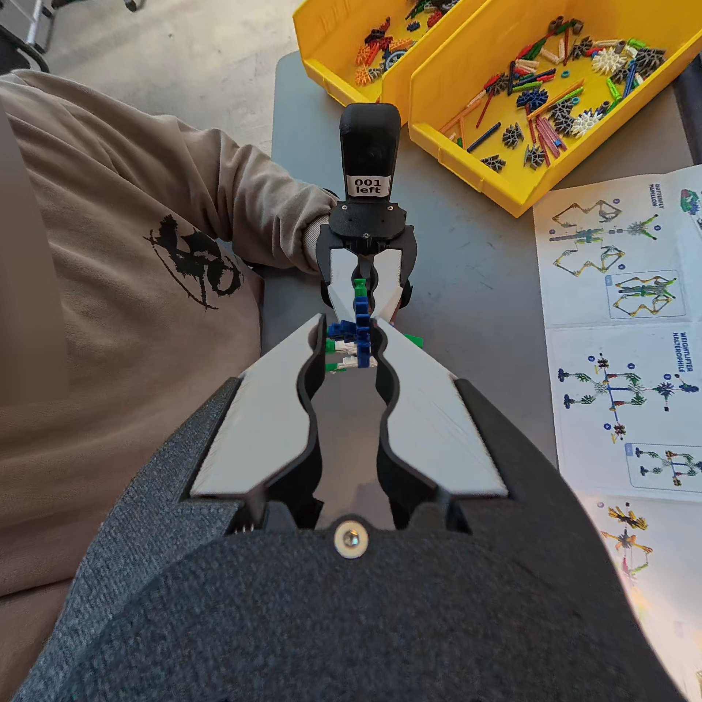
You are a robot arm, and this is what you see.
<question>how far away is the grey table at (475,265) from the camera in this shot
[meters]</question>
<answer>Estimated at 0.402m.</answer>
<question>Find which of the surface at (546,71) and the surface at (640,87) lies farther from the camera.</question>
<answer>The surface at (546,71) is the farther one.</answer>
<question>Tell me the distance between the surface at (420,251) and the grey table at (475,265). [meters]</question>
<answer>My estimate is 0.079m.</answer>
